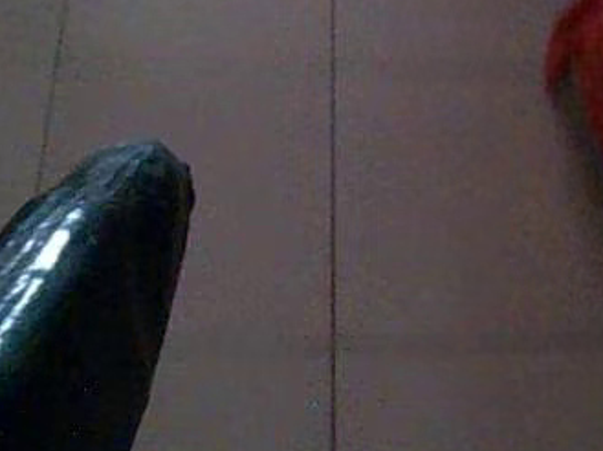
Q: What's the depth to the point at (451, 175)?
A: approximately 80.4cm
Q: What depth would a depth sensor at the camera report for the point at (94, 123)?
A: approximately 85.0cm
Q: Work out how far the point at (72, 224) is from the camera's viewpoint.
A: approximately 7.6cm
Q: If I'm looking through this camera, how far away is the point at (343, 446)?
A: approximately 71.5cm
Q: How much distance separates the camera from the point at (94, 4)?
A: approximately 89.1cm
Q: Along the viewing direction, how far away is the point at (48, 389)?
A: approximately 6.9cm
